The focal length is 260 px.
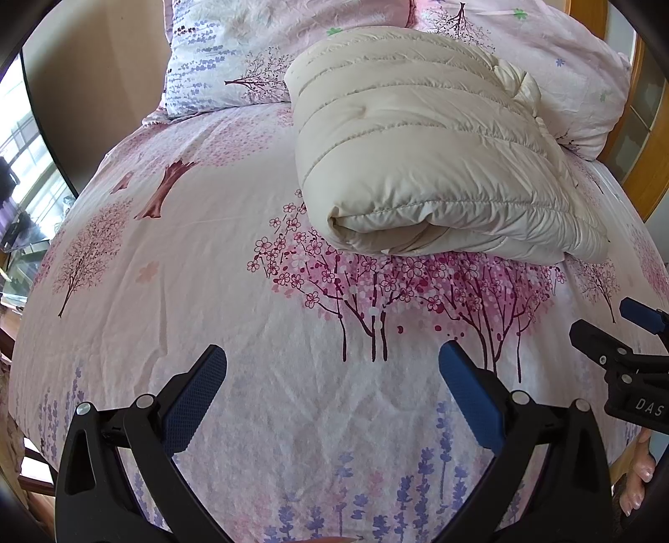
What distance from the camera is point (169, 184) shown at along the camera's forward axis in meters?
0.236

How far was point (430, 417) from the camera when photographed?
0.417ft

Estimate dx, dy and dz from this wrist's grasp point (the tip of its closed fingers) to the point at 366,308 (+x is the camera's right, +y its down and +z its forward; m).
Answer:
(0.022, -0.013, 0.031)

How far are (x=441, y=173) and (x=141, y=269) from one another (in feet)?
0.756

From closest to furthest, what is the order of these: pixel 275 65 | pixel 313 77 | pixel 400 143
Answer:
pixel 400 143, pixel 313 77, pixel 275 65

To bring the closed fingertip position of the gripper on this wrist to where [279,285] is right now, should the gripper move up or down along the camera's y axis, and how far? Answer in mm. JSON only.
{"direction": "up", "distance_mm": 27}

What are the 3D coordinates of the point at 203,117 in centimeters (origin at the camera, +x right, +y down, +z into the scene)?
(-20.8, -25.2, 32.7)

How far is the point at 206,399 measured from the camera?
8.6cm

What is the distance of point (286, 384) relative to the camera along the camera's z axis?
138mm

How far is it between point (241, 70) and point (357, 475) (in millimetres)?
455

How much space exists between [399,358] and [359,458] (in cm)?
6.5

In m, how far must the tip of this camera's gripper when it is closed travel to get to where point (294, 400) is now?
0.043

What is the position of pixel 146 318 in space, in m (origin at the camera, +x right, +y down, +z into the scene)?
(-0.137, 0.033, 0.155)

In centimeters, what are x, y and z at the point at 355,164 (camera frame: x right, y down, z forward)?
(1.1, -5.3, 11.7)

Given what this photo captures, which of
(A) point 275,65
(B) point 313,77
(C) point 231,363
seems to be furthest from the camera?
(A) point 275,65

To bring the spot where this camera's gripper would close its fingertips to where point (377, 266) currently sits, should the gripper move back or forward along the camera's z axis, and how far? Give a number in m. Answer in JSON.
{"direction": "forward", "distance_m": 0.047}

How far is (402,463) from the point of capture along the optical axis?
0.375 feet

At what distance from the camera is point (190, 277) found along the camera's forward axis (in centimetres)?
17.3

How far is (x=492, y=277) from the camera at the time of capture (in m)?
0.170

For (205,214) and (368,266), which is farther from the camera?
(205,214)

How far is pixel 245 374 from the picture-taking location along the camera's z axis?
0.452ft

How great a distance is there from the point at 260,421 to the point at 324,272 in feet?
0.342

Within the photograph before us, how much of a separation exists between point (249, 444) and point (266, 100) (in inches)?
16.43

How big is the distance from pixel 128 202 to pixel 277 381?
268 mm

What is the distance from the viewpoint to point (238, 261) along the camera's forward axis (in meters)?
0.180

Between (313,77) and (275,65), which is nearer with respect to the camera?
(313,77)

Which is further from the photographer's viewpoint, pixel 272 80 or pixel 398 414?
pixel 272 80
